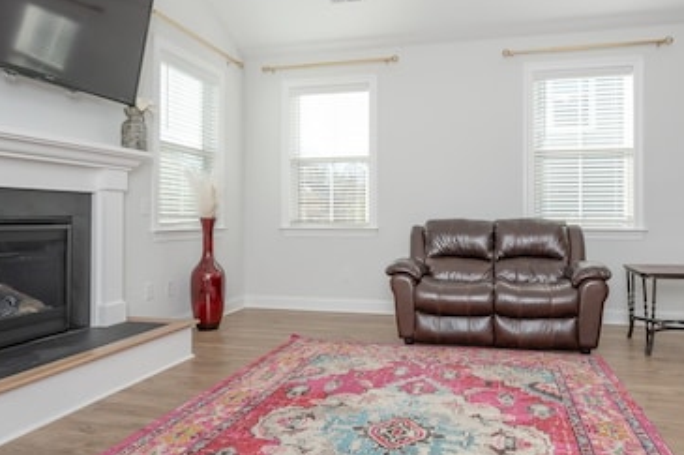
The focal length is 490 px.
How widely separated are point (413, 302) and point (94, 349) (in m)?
2.12

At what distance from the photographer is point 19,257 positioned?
3.05 meters

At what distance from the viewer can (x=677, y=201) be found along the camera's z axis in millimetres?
4224

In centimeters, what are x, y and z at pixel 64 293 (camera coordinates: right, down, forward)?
(-175, 41, 332)

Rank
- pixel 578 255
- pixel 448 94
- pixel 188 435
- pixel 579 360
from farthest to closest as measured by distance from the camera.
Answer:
pixel 448 94 > pixel 578 255 > pixel 579 360 > pixel 188 435

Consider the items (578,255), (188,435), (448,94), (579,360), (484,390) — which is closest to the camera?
(188,435)

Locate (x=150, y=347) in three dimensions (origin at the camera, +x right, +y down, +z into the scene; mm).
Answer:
(-1176, 740, 3226)

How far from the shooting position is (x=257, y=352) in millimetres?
3647

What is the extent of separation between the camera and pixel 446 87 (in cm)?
481

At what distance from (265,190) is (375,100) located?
1537 millimetres

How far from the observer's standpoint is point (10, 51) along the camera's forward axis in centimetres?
269

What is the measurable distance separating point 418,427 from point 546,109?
345 centimetres

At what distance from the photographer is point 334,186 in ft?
17.1

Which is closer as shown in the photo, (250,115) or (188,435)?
(188,435)

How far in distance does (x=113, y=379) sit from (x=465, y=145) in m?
3.53

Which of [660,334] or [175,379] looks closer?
[175,379]

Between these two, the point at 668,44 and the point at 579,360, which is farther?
the point at 668,44

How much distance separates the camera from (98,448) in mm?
2259

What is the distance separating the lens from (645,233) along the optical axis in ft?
14.1

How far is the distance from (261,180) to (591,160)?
132 inches

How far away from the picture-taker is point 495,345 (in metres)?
3.69

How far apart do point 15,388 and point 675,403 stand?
3.26 m

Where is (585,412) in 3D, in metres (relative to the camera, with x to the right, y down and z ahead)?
(1.24, 0.93, 2.45)
